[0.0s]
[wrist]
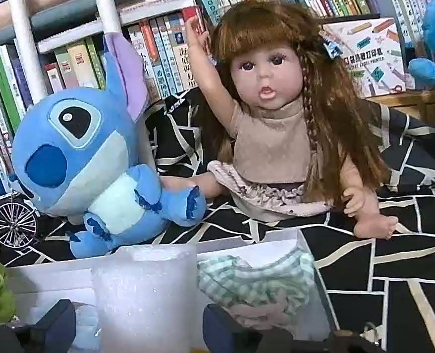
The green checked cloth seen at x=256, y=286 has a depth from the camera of 21 cm.
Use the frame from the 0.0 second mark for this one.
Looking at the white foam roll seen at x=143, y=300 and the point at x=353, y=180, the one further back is the point at x=353, y=180.
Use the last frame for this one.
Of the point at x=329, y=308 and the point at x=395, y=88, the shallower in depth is the point at x=329, y=308.
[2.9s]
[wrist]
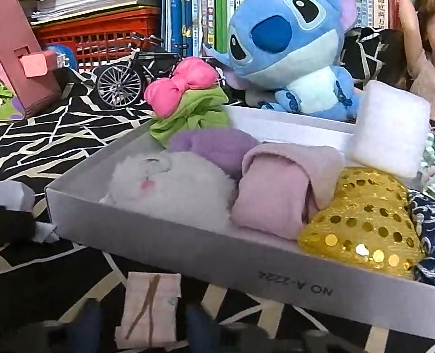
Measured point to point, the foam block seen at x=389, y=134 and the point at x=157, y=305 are 18 cm apart.
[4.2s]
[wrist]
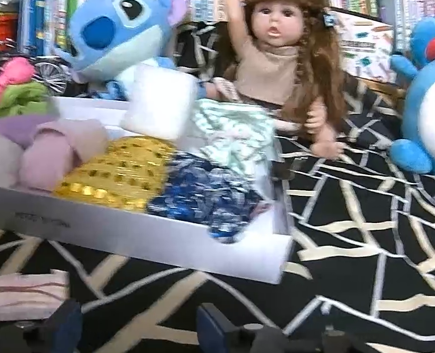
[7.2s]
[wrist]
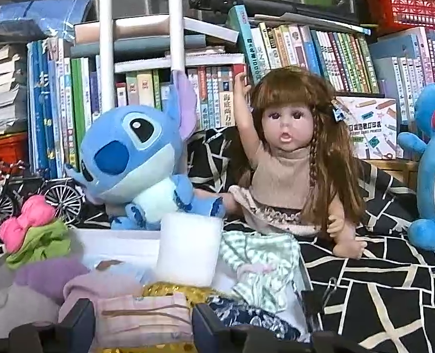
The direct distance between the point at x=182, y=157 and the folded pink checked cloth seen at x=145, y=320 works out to 38 cm.
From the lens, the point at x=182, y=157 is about 51 cm away.
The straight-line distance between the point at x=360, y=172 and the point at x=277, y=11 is 30 cm.
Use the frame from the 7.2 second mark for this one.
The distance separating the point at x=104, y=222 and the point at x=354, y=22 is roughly 56 cm.
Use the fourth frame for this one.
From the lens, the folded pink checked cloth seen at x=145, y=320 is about 15 cm away.
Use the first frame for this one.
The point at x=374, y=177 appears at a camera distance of 33 cm.
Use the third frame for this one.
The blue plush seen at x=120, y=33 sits 43 cm from the camera.
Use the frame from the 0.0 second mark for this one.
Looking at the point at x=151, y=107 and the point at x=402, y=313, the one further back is the point at x=151, y=107.
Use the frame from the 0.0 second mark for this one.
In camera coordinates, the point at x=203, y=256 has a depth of 23 cm.
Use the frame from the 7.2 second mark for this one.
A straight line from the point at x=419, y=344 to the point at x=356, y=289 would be 10 cm long.
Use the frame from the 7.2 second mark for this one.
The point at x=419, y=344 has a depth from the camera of 26 cm.
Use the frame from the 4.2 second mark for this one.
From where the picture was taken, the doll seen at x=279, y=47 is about 45 cm away.
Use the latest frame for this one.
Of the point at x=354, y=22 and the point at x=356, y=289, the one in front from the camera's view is the point at x=356, y=289.
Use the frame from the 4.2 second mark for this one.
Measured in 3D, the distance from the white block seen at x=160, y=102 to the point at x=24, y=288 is 17 cm.
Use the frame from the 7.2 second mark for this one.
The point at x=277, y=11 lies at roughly 59 cm from the camera.
